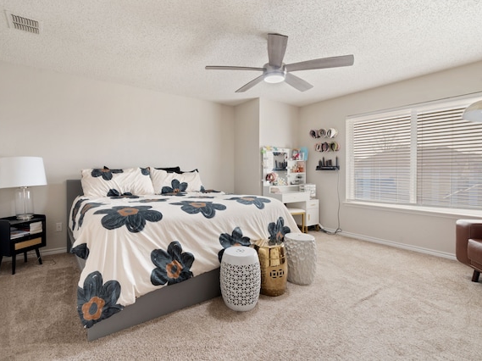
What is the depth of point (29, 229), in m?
2.581
